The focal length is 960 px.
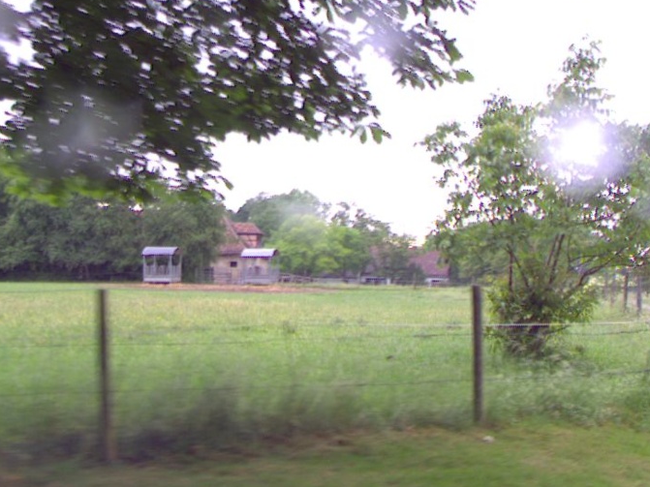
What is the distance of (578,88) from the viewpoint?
44.1ft

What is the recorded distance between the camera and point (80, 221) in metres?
76.0

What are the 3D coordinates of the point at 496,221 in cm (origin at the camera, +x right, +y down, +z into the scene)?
(260, -31, 1543)

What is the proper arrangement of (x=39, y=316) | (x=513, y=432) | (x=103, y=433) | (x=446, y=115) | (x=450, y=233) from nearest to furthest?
(x=103, y=433) → (x=513, y=432) → (x=450, y=233) → (x=446, y=115) → (x=39, y=316)

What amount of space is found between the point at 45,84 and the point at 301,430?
372 cm

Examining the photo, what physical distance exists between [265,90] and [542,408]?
3.92 metres

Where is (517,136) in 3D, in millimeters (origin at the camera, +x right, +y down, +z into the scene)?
(2454, -1325, 13029)

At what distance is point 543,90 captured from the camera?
12.9 meters

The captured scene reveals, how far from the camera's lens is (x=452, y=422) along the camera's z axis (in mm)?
8795

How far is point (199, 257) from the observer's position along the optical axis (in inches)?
3104

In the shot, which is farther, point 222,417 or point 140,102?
point 140,102

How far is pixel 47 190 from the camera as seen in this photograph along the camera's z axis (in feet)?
32.7

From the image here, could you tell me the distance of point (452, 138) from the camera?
1401 centimetres

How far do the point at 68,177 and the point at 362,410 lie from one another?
359cm

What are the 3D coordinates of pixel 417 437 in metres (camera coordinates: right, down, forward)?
(0.78, 1.61, 8.38)

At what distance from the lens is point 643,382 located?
9.98 meters

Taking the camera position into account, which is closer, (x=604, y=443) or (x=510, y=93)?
(x=604, y=443)

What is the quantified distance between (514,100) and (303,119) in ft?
23.4

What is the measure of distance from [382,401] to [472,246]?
183 inches

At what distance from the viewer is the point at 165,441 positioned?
7.81m

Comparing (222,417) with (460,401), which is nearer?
(222,417)

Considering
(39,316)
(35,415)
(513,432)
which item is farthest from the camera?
(39,316)

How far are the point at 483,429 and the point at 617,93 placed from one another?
6.46m
